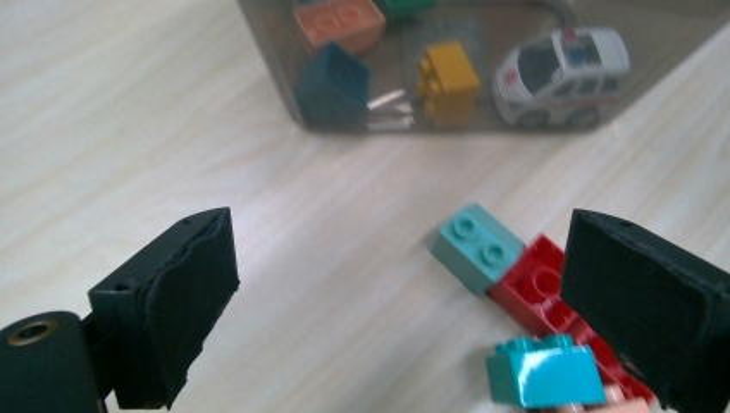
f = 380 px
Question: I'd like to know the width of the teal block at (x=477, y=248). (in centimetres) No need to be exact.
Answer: Close to 3 centimeters.

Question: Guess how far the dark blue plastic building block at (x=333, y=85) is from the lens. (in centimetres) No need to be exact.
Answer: It's about 18 centimeters away.

